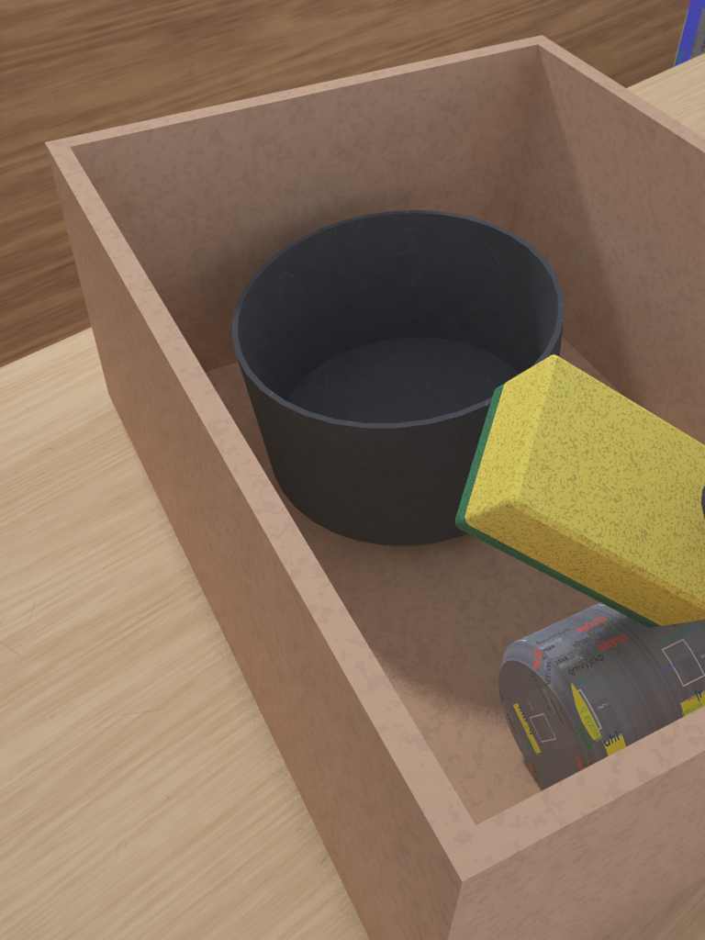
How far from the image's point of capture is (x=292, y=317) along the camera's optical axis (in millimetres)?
544

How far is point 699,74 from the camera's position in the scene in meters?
0.909

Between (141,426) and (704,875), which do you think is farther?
(141,426)

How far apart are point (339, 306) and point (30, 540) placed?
0.740 ft

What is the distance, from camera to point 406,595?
1.564 ft

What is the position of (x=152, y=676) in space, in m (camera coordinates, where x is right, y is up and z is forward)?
(-0.097, -0.100, 0.447)

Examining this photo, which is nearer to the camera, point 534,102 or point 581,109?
point 581,109

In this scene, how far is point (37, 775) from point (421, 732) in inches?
6.86

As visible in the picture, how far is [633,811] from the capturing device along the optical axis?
25.0 centimetres

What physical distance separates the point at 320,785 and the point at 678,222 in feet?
1.120

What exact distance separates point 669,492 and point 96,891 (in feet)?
0.918

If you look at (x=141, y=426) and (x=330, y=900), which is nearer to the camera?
(x=330, y=900)

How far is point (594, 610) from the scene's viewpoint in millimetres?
393

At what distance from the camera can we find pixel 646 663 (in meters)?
0.363

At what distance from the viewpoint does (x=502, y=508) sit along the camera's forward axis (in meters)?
0.320

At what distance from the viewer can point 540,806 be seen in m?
0.230

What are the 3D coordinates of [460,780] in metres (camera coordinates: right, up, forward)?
(0.048, -0.138, 0.409)
